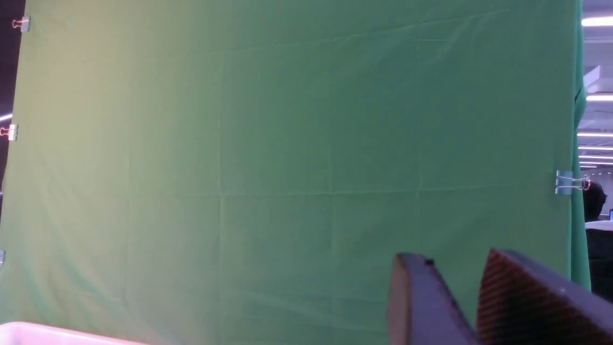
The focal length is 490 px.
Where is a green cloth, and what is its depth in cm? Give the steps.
Position in the image: (272, 144)
Opposite edges: (8, 150), (576, 150)
Span in the image = 576 - 8 = 568 px
True span ≈ 97.6 cm
Distance = focal length · true span / span in the image = 490 · 97.6 / 568 = 84.2 cm
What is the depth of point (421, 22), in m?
0.760
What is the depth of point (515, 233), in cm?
69.4
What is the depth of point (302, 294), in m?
0.773
